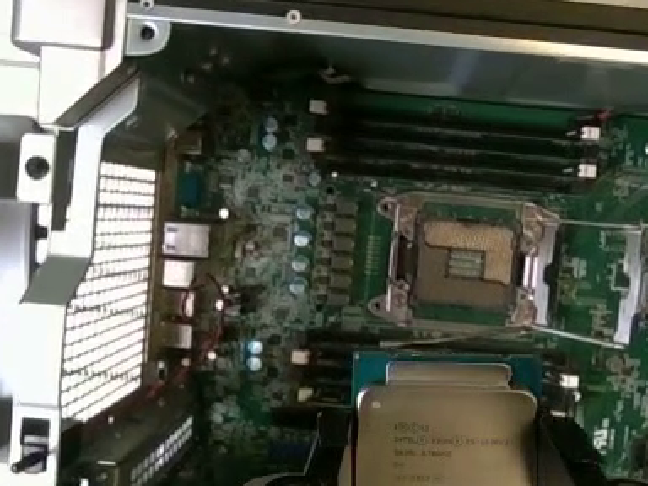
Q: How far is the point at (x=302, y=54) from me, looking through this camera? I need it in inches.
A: 12.3 inches.
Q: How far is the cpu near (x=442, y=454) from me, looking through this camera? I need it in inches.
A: 5.6 inches.
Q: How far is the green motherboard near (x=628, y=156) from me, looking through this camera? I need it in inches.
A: 14.1 inches.
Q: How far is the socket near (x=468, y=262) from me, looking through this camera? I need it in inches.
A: 14.5 inches.
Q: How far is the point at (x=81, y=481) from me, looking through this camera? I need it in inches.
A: 10.7 inches.
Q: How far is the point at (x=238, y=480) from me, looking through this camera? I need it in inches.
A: 15.4 inches.
